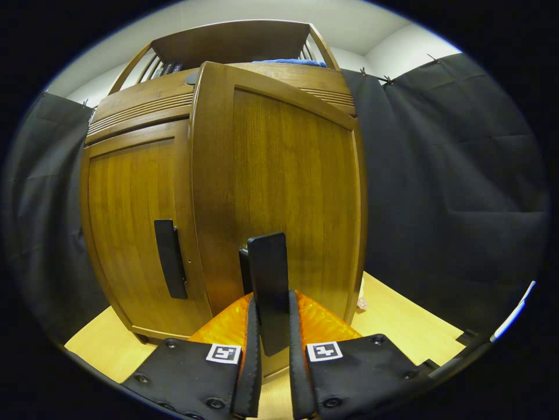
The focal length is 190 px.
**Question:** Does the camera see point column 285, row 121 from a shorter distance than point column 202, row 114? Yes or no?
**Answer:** no

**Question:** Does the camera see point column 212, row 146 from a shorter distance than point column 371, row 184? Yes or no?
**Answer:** yes

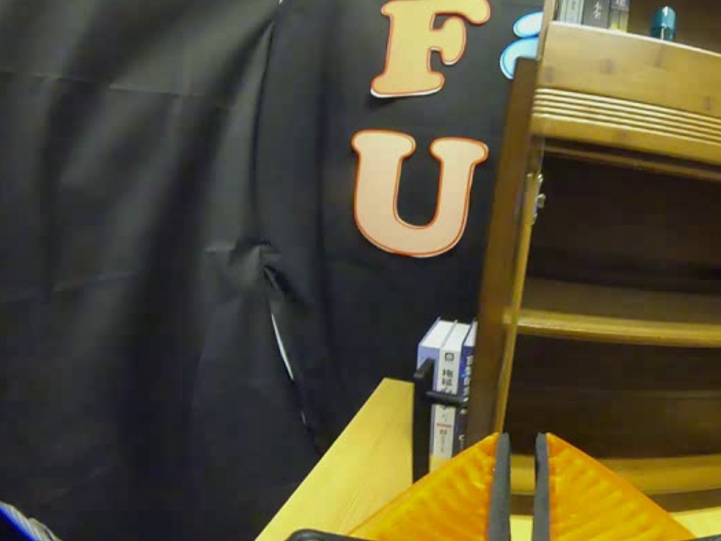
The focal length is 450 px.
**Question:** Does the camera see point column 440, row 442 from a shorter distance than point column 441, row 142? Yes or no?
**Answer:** yes

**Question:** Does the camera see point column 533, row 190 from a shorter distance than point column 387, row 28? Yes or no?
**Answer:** yes

